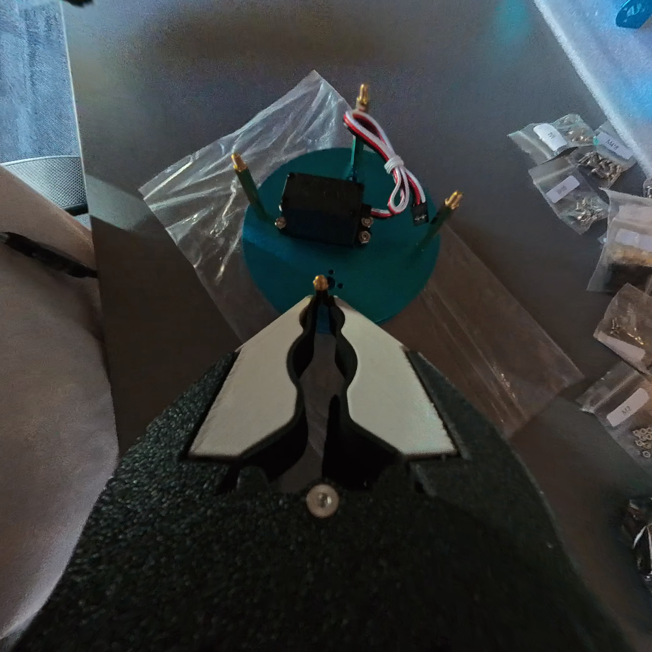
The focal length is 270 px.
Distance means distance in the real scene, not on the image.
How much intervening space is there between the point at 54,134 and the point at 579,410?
1.840m

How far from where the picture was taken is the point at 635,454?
0.575 ft

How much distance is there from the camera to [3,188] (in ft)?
0.581

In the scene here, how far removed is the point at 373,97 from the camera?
0.238 meters

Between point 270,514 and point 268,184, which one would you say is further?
point 268,184

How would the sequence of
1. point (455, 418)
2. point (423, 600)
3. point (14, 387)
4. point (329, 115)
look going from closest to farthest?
point (423, 600)
point (455, 418)
point (14, 387)
point (329, 115)

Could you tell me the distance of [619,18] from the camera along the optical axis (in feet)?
0.782

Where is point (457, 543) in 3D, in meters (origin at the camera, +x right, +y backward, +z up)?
(0.022, -0.046, -0.036)

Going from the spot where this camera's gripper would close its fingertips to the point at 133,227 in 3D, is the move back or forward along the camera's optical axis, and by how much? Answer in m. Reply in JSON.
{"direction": "forward", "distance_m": 0.064}

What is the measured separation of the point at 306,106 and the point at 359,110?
12.9 centimetres

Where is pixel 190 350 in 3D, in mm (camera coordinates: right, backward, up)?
(-97, -196, -17)

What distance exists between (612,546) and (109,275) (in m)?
0.381

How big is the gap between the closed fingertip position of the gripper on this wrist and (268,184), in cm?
8.5

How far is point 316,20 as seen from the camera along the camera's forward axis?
0.257 metres

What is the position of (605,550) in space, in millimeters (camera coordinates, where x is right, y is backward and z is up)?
(168, -165, -136)

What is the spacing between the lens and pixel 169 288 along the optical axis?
0.206 m

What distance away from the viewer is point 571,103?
0.764 feet

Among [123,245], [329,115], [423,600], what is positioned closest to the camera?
[423,600]

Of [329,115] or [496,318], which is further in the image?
[329,115]

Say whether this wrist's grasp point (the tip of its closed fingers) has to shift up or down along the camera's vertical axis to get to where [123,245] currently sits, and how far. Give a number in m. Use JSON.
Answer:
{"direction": "up", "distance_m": 0.047}

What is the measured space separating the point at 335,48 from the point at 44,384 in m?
0.349

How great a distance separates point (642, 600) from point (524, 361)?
146 mm

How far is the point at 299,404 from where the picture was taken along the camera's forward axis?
0.248ft

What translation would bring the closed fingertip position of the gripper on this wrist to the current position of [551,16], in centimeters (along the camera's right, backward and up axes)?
(20.6, -9.6, 26.6)

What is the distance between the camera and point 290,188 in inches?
5.48

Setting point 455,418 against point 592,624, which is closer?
point 592,624

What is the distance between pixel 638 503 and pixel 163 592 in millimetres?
248
